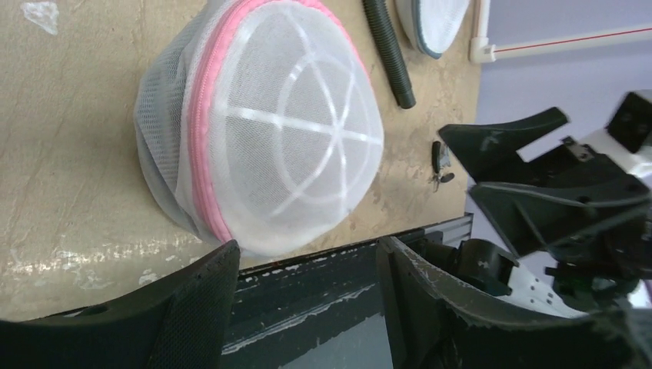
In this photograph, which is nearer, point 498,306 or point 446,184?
point 498,306

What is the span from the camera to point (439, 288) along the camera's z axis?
0.288ft

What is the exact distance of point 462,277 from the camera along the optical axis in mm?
490

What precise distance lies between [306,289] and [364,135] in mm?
225

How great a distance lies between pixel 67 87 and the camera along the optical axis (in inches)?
7.74

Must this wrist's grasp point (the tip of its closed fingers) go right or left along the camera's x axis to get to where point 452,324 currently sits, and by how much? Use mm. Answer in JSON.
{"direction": "right", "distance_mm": 34}

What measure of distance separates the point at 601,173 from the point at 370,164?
0.626ft

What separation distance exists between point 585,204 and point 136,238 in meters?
0.325

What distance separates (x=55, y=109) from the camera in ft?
0.636

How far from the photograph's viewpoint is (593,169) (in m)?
0.268

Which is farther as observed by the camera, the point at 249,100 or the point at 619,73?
the point at 619,73

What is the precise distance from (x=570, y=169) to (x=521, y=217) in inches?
2.97

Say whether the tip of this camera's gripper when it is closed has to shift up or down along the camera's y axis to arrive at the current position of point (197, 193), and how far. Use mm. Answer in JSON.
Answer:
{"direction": "up", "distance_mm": 22}

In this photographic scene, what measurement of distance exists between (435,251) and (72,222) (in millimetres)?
496

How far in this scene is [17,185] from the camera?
186 millimetres

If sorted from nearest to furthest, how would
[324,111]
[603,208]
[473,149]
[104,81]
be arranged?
[324,111]
[104,81]
[603,208]
[473,149]

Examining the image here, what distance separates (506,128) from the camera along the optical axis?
304 mm

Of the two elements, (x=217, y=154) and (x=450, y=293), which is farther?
(x=217, y=154)

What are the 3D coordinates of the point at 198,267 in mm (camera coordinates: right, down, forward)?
(-43, 26, 107)

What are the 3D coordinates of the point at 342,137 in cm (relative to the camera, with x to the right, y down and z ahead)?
(0.7, -3.0, 20.2)

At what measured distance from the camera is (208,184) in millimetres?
154

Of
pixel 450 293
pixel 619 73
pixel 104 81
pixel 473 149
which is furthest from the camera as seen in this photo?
pixel 619 73

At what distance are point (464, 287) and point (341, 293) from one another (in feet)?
1.180

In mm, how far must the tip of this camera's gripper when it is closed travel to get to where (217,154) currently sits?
61

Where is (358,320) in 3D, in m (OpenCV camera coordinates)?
(0.039, 0.188, 0.467)

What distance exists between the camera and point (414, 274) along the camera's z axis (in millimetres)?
100

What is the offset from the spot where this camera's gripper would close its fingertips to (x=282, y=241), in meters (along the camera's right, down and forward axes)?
(-0.022, 0.008, 0.052)
